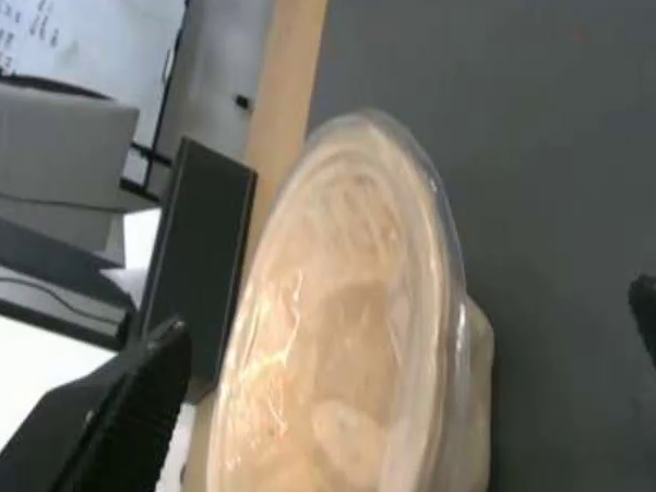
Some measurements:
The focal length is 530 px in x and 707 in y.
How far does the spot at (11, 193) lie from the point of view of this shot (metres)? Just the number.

1.634

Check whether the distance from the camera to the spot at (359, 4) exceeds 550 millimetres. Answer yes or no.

No

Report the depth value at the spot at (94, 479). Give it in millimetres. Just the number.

84

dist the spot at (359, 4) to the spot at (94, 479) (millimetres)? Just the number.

376

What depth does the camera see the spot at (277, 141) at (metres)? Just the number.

0.560

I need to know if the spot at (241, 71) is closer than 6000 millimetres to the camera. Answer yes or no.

Yes

